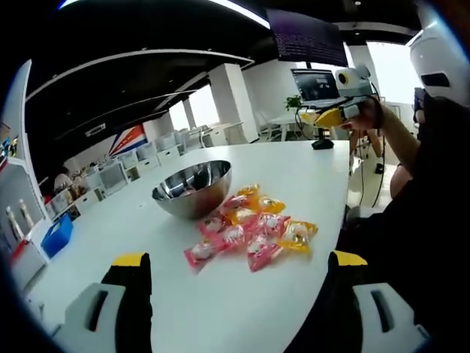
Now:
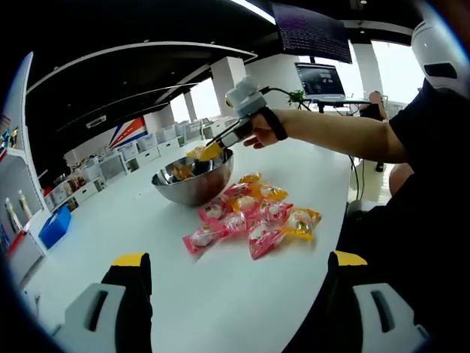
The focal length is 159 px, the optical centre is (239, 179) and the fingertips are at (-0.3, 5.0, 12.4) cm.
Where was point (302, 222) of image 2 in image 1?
[299, 235]
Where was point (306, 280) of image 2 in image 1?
[303, 290]
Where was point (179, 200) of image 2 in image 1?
[179, 214]
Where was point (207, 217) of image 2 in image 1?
[207, 230]
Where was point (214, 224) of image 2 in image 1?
[214, 237]
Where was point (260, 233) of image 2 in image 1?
[258, 247]
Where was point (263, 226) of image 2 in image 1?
[260, 240]
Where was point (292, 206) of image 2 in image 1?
[289, 219]
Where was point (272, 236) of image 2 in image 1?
[270, 249]
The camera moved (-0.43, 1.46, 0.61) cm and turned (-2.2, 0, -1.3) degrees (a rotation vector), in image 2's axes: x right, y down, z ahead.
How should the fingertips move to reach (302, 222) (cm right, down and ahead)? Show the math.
Match in image 1: (299, 235)
Lens distortion: small
Corrected for the turn = (299, 235) rotated by (2.2, 0, 1.3) degrees = (297, 230)
Parallax in y = 230 - 222 = 8 px, too small to triangulate
Depth: about 20.7 cm
Right of the camera: about 9.0 cm
Down from the camera: about 6.2 cm
Offset = (right, down, depth) - fingertips = (9.0, 6.2, 20.7) - (-0.3, 5.0, 12.4) = (9.3, 1.2, 8.3) cm
Between the fingers? no
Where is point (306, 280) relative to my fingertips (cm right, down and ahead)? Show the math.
Match in image 1: (303, 290)
Lens distortion: too large to triangulate
Depth: about 14.3 cm
Right of the camera: about 7.7 cm
Down from the camera: about 11.6 cm
Offset = (right, down, depth) - fingertips = (7.7, 11.6, 14.3) - (-0.3, 5.0, 12.4) = (8.0, 6.6, 1.9) cm
Between the fingers? no
